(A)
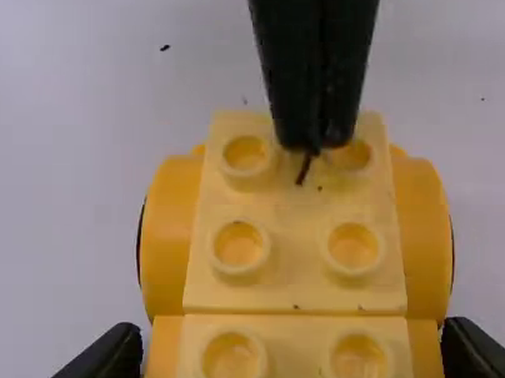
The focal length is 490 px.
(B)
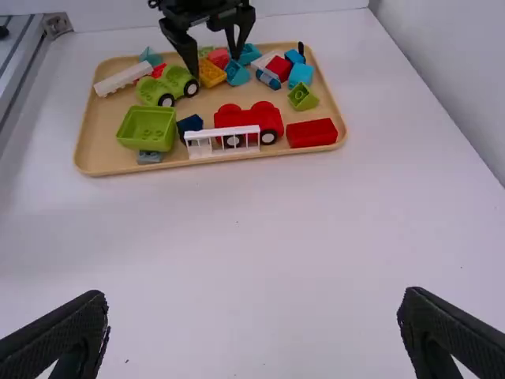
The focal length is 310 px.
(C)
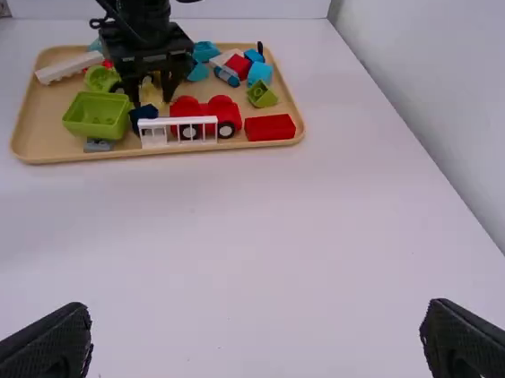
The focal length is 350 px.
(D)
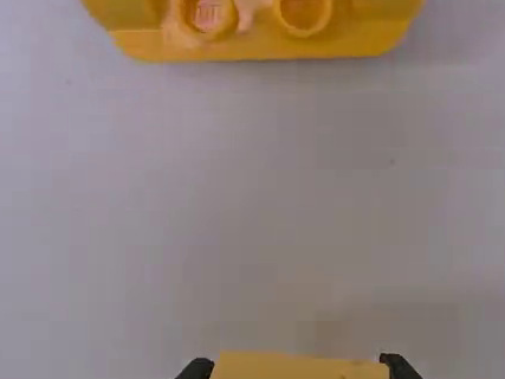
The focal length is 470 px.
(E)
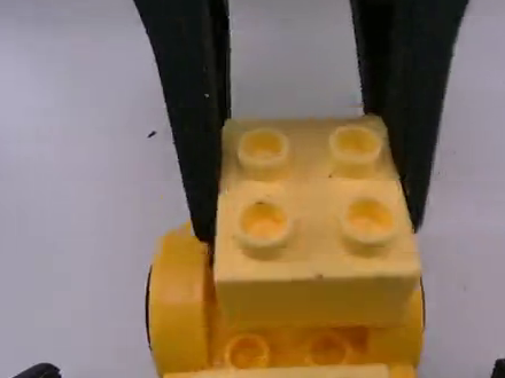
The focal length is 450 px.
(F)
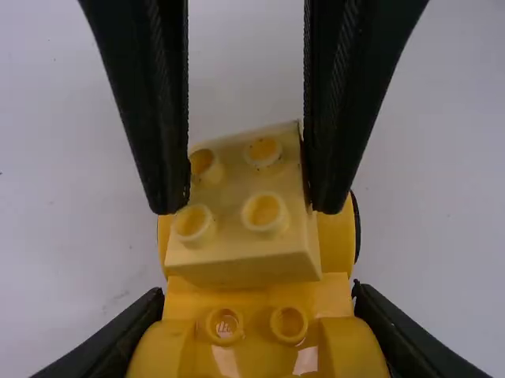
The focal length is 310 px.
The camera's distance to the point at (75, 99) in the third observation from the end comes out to 10.6 cm.
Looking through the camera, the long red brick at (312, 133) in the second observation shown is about 42.1 cm away.
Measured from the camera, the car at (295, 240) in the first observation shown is 7.2 cm away.
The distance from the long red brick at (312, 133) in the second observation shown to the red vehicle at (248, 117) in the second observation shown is 8.9 cm.
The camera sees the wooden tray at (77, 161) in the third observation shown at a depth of 43.3 cm.
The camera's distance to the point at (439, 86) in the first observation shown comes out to 14.5 cm.
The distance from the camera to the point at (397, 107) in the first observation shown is 14.2 cm.
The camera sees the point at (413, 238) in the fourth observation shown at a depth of 10.3 cm.
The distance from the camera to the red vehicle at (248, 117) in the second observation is 42.9 cm.
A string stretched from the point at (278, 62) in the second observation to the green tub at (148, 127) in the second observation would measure 23.7 cm.
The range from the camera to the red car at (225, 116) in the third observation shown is 46.7 cm.
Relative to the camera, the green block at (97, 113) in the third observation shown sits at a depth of 45.2 cm.
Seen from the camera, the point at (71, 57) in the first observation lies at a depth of 16.6 cm.
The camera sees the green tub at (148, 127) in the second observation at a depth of 42.3 cm.
